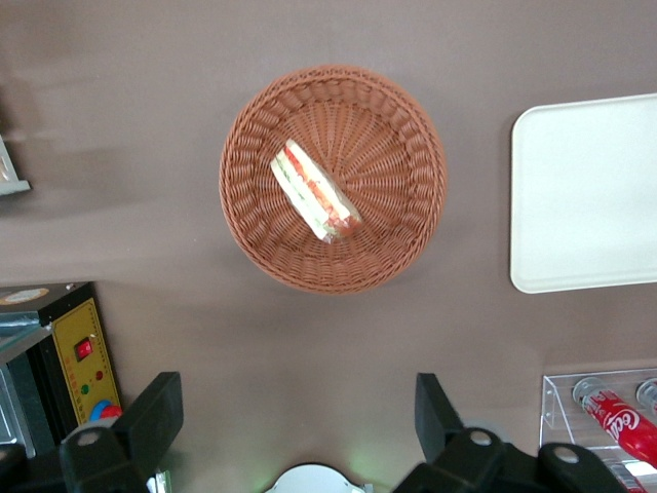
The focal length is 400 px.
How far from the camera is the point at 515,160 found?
0.554 m

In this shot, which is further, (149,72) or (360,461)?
(360,461)

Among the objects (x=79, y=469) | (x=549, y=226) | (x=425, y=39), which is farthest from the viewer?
(x=549, y=226)

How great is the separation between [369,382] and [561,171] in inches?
16.84

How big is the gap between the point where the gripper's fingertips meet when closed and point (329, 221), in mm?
304

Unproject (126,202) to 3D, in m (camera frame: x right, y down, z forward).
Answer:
(-0.300, -0.072, 0.582)

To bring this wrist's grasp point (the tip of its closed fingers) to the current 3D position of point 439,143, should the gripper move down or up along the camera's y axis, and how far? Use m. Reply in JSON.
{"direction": "up", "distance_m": 0.188}

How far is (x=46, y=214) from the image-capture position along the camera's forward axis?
589 millimetres

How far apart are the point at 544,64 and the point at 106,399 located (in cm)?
79.6

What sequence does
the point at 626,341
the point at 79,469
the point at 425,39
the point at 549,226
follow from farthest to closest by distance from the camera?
the point at 626,341, the point at 549,226, the point at 425,39, the point at 79,469

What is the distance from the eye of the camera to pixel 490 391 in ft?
2.120

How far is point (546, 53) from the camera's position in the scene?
0.520 m

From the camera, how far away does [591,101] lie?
0.532 metres

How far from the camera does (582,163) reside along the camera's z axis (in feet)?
1.813

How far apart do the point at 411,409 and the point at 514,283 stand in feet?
0.865

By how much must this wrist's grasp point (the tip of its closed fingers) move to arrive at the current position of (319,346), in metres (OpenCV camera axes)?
(-0.006, 0.098, 0.469)

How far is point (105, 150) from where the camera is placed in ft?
1.850

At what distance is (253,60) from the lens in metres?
0.530

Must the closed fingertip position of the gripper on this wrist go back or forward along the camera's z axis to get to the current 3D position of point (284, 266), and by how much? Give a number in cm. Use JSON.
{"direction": "forward", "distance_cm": 39.7}

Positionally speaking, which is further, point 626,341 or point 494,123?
point 626,341

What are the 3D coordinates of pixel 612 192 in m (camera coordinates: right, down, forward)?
(0.399, -0.084, 0.561)

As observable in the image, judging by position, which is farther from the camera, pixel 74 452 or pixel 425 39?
pixel 425 39

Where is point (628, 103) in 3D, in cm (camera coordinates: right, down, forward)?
(39.9, -19.9, 53.2)

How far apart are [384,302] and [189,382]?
0.347 meters

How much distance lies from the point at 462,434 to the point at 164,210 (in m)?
0.563

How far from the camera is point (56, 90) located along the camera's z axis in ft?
1.788

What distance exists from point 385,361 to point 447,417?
1.766 ft
